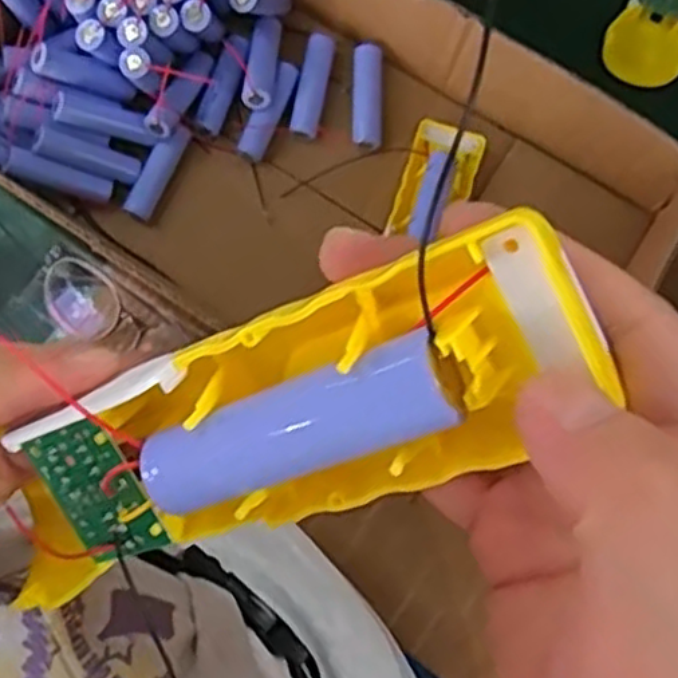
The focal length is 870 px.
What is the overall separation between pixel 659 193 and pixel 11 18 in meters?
0.40

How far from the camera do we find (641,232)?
0.56 meters

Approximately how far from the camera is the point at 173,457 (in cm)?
17.5

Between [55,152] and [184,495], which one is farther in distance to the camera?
[55,152]

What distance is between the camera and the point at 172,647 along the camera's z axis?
0.870ft

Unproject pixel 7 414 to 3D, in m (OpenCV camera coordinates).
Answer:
(-0.073, 0.017, 0.187)

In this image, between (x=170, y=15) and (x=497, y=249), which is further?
(x=170, y=15)

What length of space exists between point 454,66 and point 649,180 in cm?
13.3

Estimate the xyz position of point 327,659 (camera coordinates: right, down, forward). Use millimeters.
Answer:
(-5, 125, 343)

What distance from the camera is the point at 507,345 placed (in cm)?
15.9

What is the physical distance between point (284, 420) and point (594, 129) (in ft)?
1.36

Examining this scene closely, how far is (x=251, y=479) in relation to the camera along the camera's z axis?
171 mm

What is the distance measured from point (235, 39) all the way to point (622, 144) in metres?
0.25

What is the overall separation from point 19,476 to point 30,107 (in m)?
0.35

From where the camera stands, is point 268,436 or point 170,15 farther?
point 170,15

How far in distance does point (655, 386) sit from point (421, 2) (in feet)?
1.36

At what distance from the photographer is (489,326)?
6.25 inches

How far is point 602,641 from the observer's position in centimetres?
13.3

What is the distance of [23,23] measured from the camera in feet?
1.64

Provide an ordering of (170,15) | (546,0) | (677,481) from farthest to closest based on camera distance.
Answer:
(546,0)
(170,15)
(677,481)

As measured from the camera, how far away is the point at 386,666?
39.2 centimetres

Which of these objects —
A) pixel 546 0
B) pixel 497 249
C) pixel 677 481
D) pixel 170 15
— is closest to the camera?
pixel 677 481

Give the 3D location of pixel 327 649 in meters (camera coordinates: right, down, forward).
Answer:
(-0.005, 0.121, 0.346)
